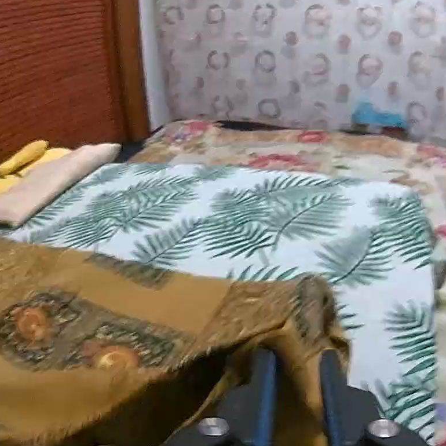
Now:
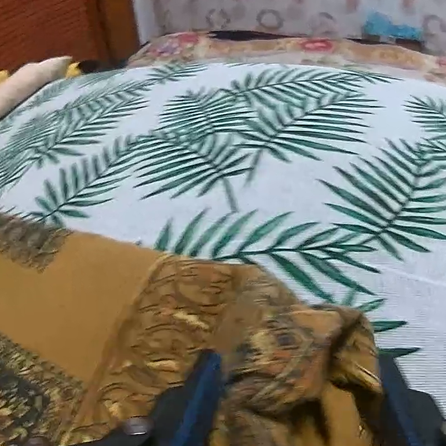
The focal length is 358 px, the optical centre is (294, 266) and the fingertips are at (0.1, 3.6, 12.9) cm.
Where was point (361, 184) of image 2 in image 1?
[336, 252]
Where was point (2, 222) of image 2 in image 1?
[118, 261]
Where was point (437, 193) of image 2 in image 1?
[380, 255]
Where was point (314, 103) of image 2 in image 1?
[310, 203]
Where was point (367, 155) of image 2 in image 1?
[341, 236]
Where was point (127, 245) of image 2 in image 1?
[214, 279]
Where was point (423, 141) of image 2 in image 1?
[377, 225]
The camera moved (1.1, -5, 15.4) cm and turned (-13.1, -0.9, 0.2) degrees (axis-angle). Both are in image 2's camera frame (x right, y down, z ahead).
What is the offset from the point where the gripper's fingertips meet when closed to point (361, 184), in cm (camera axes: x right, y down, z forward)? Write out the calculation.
Same point in image 1: (336, 252)
Lens distortion: too large to triangulate
Estimated depth ≈ 20.0 cm
Right of the camera = (x - centre x) × depth / focal length = (361 - 294) × 20.0 / 358 = 3.7 cm
Down from the camera = (y - centre y) × depth / focal length = (184 - 266) × 20.0 / 358 = -4.6 cm
Offset = (right, down, depth) - fingertips = (3.7, -4.6, 20.0) - (0.1, 3.6, 12.9) = (3.6, -8.2, 7.1) cm
Between the fingers? no
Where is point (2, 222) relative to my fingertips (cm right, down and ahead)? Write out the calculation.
Same point in image 1: (118, 261)
Lens distortion: too large to triangulate
Estimated depth ≈ 16.6 cm
Right of the camera ≈ -18.2 cm
Down from the camera ≈ -2.8 cm
Offset = (right, down, depth) - fingertips = (-18.2, -2.8, 16.6) - (0.1, 3.6, 12.9) = (-18.3, -6.4, 3.7) cm
Between the fingers? no
